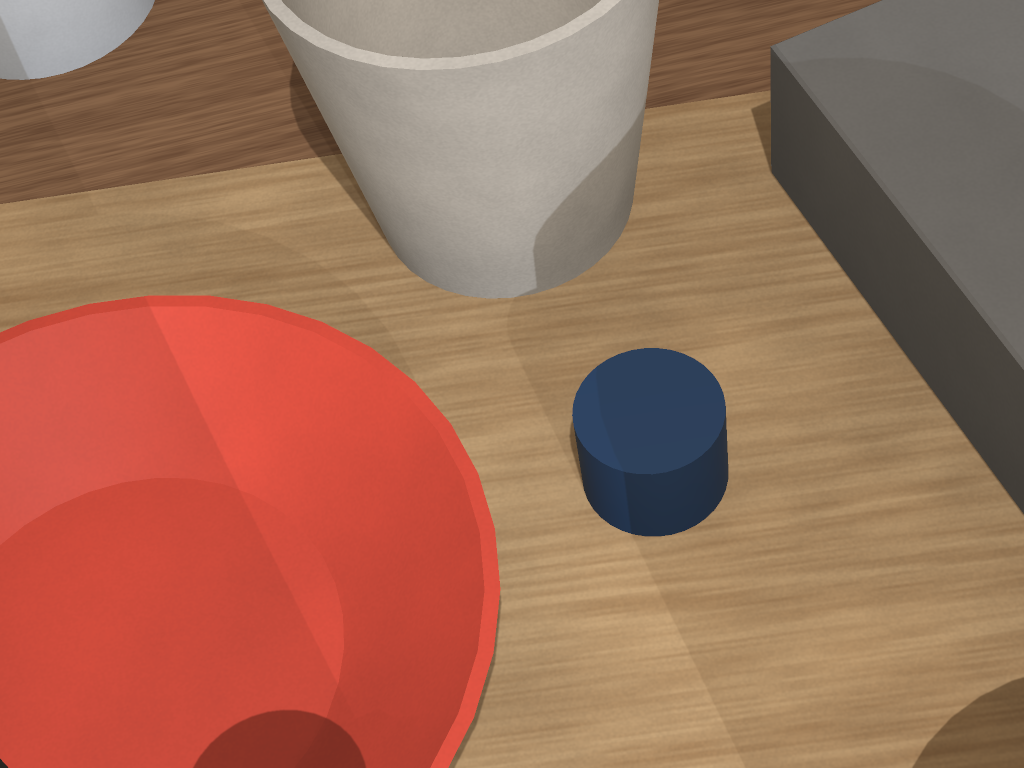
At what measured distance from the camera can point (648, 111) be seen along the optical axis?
0.459 m

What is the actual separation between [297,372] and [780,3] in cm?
16.2

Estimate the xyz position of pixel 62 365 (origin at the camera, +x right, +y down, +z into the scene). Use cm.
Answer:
(-9.6, -0.4, 41.0)

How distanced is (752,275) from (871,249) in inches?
1.30

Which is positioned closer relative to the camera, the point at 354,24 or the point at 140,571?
the point at 140,571

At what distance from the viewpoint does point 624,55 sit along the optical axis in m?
0.377

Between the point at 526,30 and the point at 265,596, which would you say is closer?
the point at 265,596

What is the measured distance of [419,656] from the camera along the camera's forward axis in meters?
0.364

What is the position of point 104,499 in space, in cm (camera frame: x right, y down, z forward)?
(-8.6, 2.4, 40.7)

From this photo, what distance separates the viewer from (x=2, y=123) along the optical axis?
48.2cm

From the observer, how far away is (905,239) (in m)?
0.383

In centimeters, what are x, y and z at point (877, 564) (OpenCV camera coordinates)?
(7.3, 3.6, 38.1)

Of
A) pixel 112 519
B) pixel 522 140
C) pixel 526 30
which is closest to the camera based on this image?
pixel 522 140

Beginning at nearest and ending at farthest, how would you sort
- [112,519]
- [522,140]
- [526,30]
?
1. [522,140]
2. [112,519]
3. [526,30]

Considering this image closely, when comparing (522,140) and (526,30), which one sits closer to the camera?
(522,140)

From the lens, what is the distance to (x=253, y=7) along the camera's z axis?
0.497 metres

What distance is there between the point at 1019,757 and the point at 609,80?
0.151 meters

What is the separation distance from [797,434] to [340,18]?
0.134 m

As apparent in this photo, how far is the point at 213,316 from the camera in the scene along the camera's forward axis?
408 millimetres

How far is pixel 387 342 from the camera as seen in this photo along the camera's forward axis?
1.403 feet

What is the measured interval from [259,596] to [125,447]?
4.8 cm

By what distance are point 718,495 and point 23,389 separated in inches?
5.87

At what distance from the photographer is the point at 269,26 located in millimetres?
492
